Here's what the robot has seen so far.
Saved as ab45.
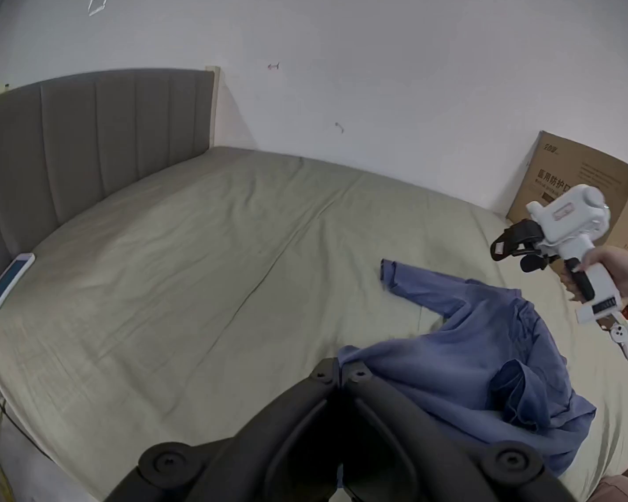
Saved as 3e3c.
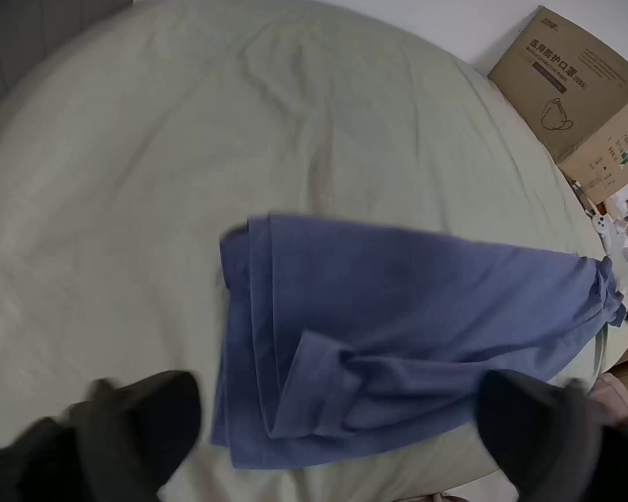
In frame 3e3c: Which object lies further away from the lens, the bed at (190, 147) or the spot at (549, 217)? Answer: the spot at (549, 217)
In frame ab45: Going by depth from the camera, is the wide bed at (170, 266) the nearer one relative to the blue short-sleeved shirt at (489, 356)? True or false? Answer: false
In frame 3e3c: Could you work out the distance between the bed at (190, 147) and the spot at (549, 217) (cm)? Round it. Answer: 53 centimetres
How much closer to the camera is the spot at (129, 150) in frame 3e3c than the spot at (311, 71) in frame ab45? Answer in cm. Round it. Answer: 71 centimetres
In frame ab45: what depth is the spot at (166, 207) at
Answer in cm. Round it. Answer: 53 centimetres
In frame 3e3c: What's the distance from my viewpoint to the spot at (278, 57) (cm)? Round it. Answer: 28 centimetres
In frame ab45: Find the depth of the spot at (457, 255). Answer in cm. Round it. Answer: 56 centimetres
